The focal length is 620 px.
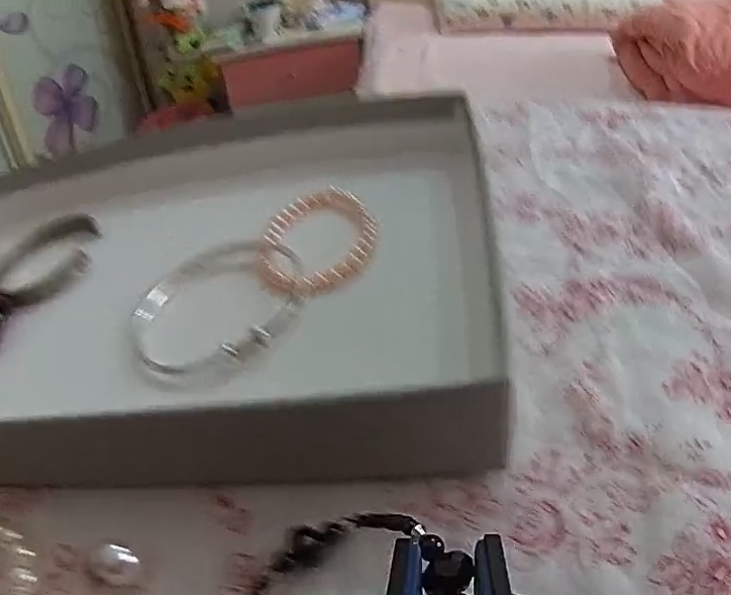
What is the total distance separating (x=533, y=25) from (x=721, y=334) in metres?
1.58

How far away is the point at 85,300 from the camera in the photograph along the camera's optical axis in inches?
10.11

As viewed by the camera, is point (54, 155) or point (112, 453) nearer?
point (112, 453)

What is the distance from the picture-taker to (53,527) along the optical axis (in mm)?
164

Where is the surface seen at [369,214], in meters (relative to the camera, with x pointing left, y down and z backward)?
(-0.001, -0.035, -0.261)

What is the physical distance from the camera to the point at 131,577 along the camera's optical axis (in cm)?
14.4

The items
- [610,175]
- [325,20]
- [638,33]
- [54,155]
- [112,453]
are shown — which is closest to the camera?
[112,453]

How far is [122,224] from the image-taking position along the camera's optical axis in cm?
30.5

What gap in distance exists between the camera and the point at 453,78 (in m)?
1.29

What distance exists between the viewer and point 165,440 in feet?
0.50

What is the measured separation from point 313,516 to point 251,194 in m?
0.19

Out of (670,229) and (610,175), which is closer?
(670,229)

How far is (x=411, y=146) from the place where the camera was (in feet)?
1.00

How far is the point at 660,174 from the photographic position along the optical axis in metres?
0.28

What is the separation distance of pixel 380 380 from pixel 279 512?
0.05m

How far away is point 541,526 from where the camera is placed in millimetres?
141

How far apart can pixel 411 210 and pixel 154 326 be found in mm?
116

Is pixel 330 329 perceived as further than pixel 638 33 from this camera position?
No

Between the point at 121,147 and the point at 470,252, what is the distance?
0.697 ft

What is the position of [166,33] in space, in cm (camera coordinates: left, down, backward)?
(69.3, -91.3, -192.8)

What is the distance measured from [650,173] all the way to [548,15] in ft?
4.83

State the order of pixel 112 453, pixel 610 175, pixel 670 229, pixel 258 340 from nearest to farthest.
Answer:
pixel 112 453 < pixel 258 340 < pixel 670 229 < pixel 610 175

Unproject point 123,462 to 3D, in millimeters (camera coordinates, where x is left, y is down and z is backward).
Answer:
(68, 43, -159)
